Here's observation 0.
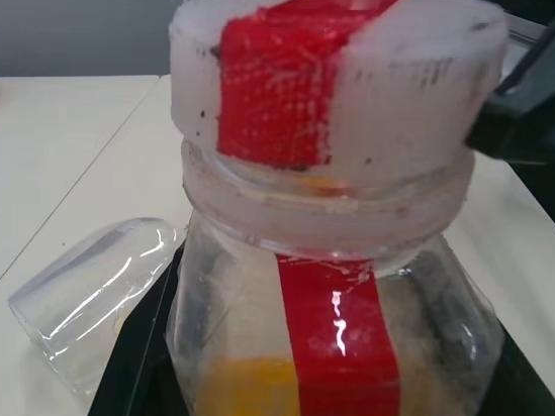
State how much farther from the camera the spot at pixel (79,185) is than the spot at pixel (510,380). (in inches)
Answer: 11.5 in
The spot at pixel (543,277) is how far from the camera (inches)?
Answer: 10.6 in
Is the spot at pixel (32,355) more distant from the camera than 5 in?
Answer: yes
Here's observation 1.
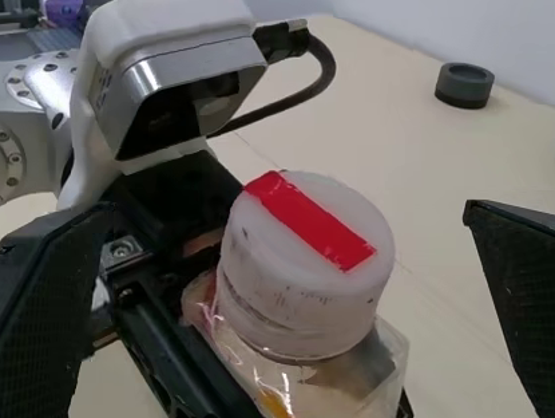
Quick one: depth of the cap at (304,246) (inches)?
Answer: 4.8 in
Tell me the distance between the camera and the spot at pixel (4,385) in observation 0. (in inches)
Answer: 7.9 in
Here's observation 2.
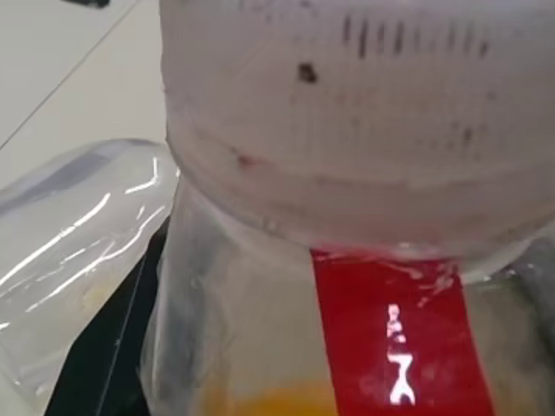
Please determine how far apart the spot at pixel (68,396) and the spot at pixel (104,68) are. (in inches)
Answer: 14.8 in
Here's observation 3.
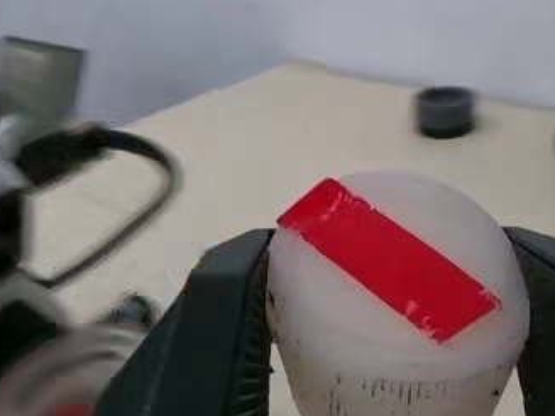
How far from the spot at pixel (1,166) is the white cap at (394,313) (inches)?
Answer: 4.8 in
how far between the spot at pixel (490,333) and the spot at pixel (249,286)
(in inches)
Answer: 1.1 in
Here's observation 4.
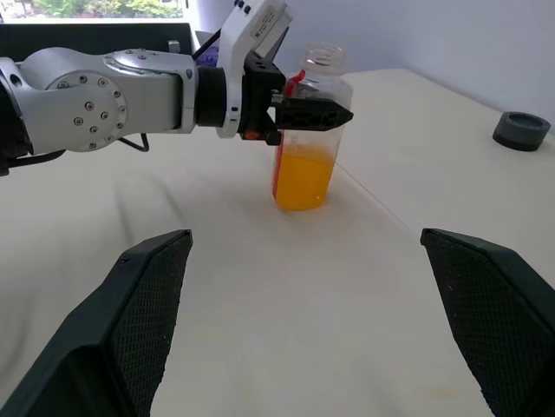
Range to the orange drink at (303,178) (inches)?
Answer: 13.5 in
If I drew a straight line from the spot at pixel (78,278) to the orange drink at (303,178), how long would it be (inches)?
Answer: 8.6 in
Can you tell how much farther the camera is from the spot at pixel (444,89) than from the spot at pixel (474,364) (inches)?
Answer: 24.4 in
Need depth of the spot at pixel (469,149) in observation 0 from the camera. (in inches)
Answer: 2.4 in
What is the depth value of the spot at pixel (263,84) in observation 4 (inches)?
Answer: 10.8 in
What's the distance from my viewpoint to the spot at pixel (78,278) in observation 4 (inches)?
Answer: 11.0 in
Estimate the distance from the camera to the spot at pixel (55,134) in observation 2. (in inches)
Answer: 13.6 in
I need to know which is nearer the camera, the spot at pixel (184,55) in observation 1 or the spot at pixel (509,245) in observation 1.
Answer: the spot at pixel (509,245) in observation 1
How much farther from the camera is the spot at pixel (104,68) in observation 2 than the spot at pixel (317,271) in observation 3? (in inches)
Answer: 12.7 in
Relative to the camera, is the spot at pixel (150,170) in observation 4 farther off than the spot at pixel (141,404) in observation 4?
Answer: yes
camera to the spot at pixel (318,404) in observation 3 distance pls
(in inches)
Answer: 3.5 in
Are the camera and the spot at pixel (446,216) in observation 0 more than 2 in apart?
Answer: yes
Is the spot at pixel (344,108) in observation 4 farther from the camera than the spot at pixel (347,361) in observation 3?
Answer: yes
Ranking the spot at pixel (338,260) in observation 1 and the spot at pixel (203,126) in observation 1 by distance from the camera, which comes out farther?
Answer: the spot at pixel (203,126) in observation 1
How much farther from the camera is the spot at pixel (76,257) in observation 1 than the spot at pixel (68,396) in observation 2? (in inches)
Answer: 0.8 in
